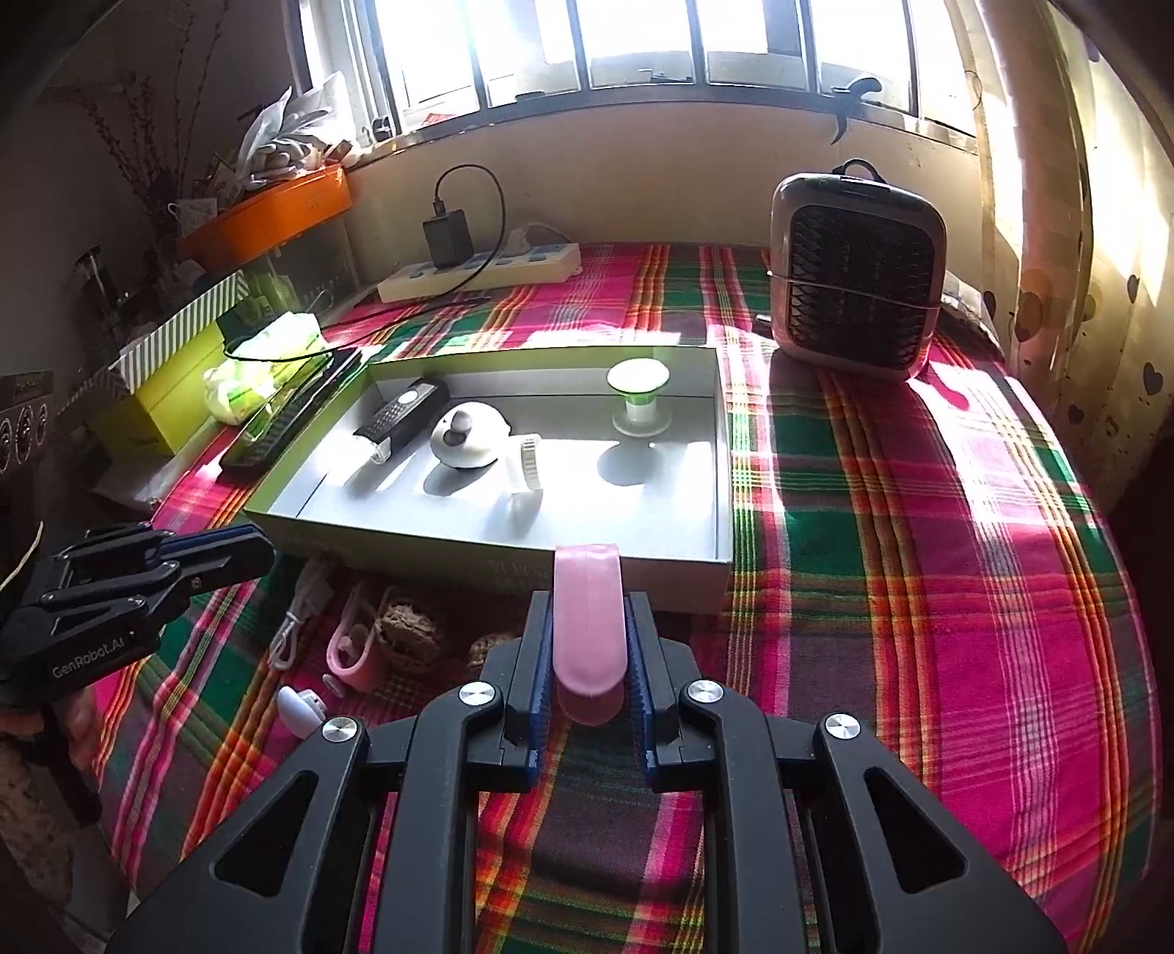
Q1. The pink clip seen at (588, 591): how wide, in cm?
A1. 1.7

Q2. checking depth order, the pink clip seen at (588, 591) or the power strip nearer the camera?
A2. pink clip

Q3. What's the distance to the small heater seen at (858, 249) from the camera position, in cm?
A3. 20.4

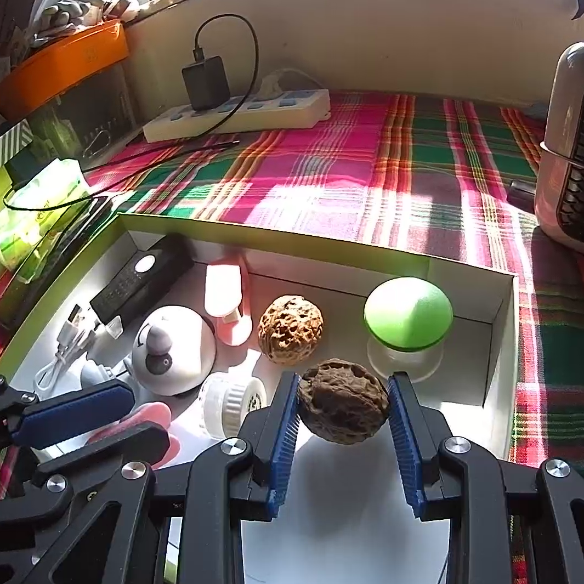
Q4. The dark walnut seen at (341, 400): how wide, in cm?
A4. 3.1

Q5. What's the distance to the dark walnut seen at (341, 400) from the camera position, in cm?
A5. 10.1

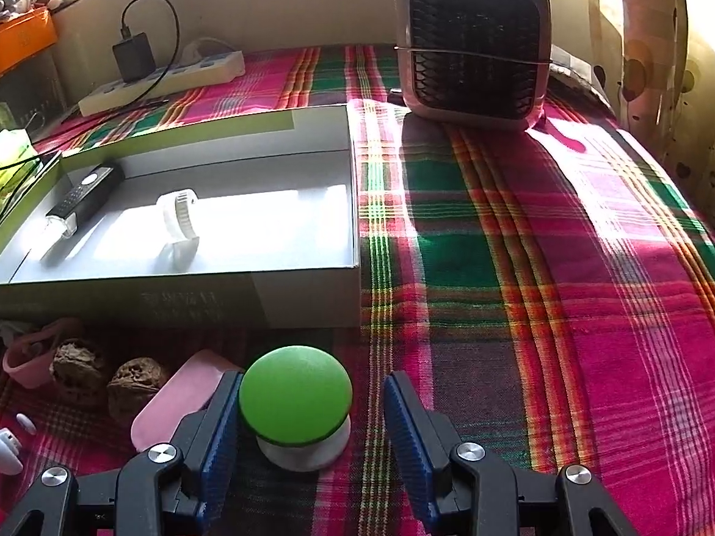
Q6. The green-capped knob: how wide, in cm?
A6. 3.3

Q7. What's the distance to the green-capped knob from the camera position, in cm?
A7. 10.7

